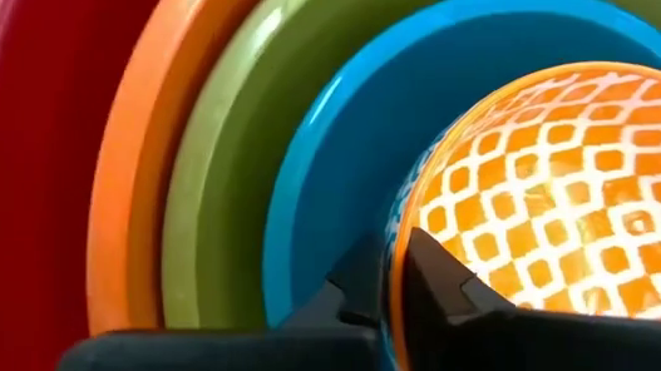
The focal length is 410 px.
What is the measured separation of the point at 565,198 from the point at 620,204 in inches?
0.69

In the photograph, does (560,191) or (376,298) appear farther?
(560,191)

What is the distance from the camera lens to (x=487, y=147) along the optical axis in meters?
0.134

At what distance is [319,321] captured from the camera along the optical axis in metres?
0.061

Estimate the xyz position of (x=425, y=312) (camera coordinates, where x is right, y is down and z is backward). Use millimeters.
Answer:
(17, 23, -74)

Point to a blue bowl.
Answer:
(335, 164)

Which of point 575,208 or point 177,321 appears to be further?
point 575,208

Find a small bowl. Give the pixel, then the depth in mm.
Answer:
(562, 188), 140 mm

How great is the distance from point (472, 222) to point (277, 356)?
11.4cm

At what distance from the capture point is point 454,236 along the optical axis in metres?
0.134

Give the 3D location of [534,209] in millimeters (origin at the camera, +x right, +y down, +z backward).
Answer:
(71, 8, -140)

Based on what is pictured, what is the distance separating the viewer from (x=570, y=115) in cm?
12.9

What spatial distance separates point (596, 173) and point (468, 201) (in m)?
0.046

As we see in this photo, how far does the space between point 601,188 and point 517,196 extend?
0.029m

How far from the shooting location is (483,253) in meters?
0.136

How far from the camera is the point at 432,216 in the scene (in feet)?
0.431

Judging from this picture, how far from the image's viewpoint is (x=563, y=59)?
4.87 inches

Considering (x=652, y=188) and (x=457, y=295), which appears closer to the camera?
(x=457, y=295)

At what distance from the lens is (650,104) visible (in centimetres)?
11.9
